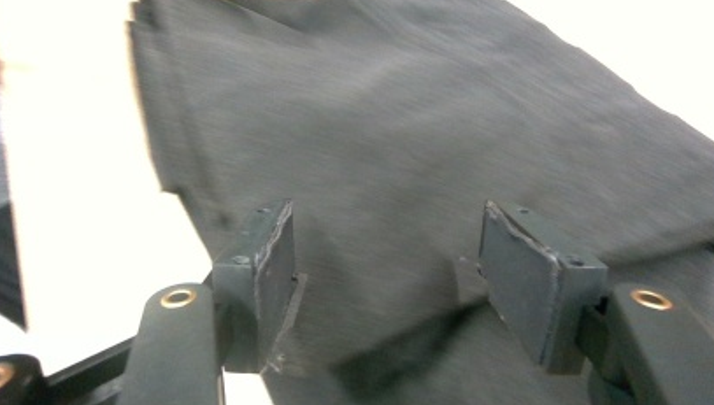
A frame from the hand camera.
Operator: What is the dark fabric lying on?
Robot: A bright white surface
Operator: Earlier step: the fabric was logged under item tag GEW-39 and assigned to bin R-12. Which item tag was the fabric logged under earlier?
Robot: The fabric was logged under item tag GEW-39.
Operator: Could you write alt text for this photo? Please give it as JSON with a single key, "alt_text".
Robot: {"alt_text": "Two dark gripper fingers held open over a piece of dark grey fabric on a bright white surface."}
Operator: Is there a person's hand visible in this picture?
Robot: No, there is no hand in view.
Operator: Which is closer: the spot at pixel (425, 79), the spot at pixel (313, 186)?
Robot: the spot at pixel (313, 186)
